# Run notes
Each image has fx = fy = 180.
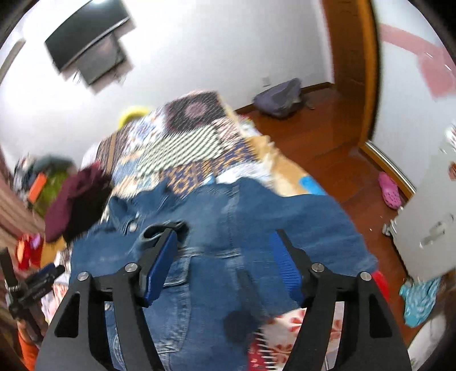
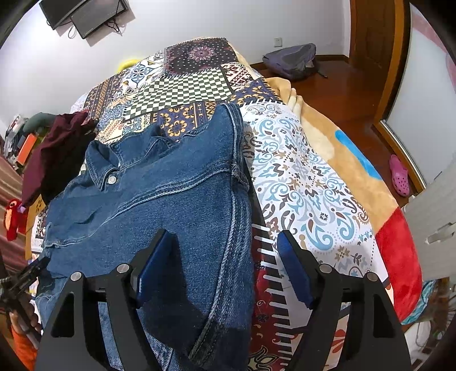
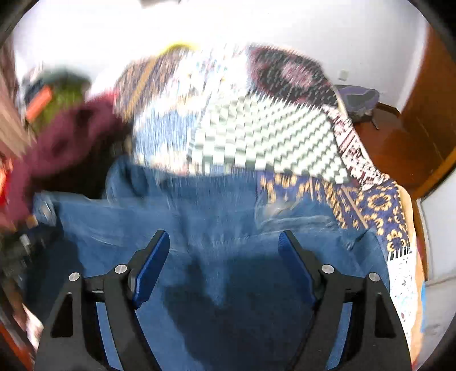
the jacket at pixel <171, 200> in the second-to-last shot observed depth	0.131 metres.
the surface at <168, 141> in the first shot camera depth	0.599 metres.
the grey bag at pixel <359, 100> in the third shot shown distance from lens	0.871 metres.
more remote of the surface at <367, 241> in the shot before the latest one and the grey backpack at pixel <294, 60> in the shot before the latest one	The grey backpack at pixel <294, 60> in the shot before the latest one.
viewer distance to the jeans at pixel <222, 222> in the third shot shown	0.190 metres.
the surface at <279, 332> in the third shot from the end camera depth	0.144 metres.
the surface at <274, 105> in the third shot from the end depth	1.251 metres.
